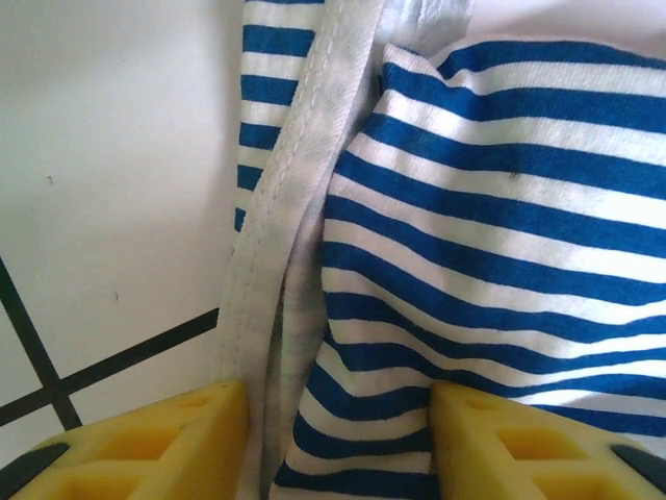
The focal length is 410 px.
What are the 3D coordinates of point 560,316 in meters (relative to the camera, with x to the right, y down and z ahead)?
(0.043, 0.012, 0.076)

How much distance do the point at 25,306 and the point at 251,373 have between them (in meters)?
0.05

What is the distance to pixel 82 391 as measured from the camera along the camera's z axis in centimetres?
9.1

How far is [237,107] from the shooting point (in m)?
0.10

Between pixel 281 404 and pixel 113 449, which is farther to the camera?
pixel 281 404

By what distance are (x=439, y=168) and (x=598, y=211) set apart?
29 mm

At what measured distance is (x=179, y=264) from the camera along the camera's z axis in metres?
0.09

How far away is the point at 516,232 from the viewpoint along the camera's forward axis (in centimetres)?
7.4

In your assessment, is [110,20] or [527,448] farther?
[110,20]

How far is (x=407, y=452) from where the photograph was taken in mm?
89

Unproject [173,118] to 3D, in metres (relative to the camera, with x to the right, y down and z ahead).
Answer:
(-0.036, -0.031, 0.093)

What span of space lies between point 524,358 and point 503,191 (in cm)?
3.3

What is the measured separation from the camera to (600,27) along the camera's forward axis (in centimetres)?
10.3

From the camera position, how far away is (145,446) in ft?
0.23

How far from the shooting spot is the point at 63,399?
9.1 cm

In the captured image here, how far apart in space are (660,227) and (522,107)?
0.03m

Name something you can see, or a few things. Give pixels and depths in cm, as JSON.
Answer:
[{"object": "white binding", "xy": [272, 259], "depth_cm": 8.6}]
